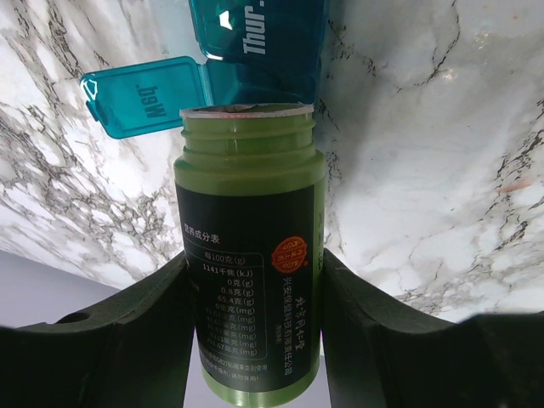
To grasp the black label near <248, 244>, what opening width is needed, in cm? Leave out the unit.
3.9

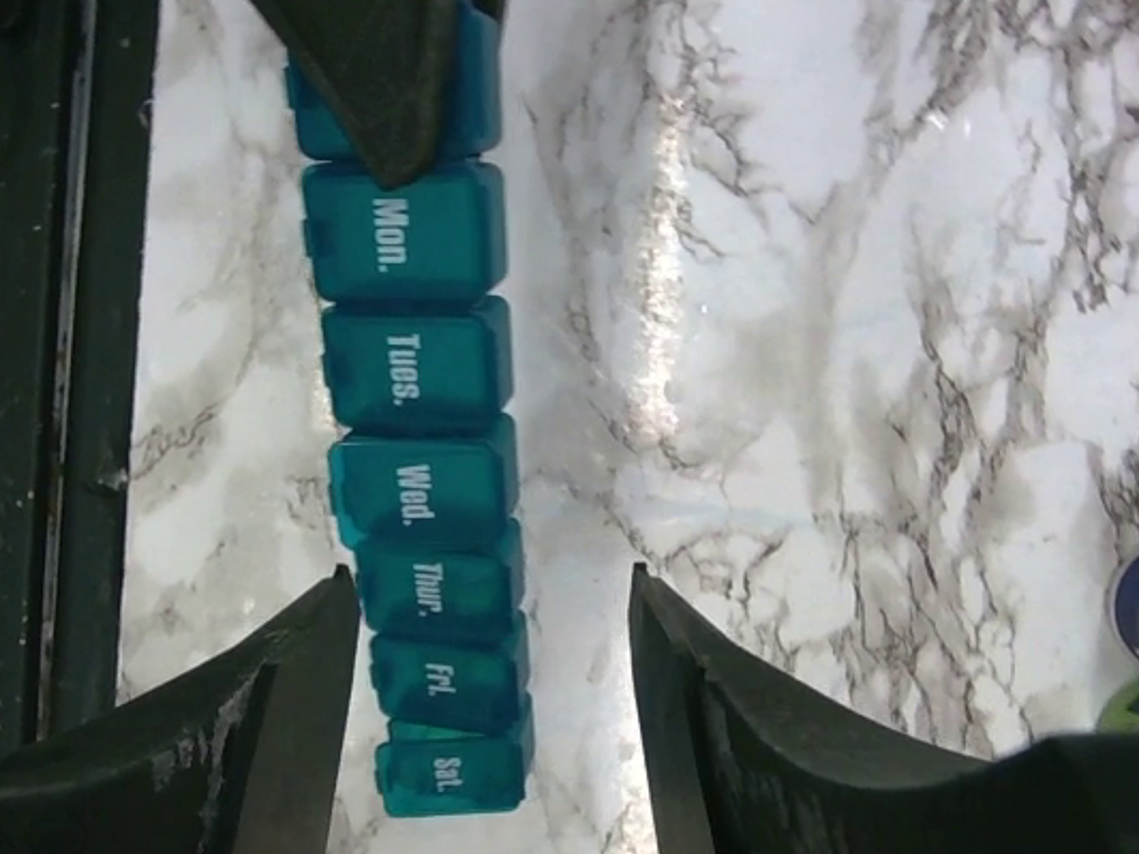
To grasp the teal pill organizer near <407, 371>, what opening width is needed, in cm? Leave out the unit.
2.7

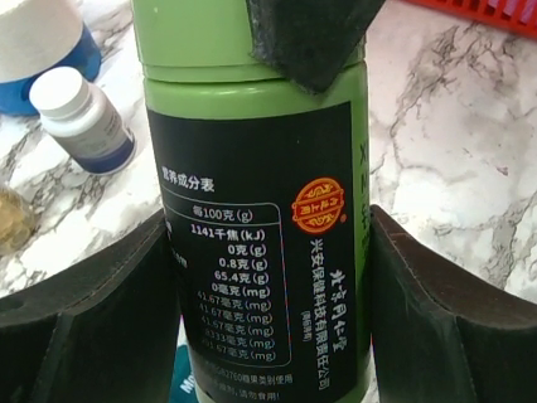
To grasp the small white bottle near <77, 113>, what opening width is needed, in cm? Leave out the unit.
4.7

